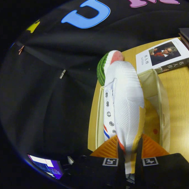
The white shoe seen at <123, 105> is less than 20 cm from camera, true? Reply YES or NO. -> YES
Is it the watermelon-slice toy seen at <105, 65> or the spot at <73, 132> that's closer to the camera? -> The watermelon-slice toy seen at <105, 65>
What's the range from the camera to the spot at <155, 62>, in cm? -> 30.8 cm
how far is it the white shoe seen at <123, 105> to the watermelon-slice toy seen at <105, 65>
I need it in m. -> 0.428 m
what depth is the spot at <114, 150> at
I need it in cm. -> 8.8 cm
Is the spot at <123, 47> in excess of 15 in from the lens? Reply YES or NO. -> YES
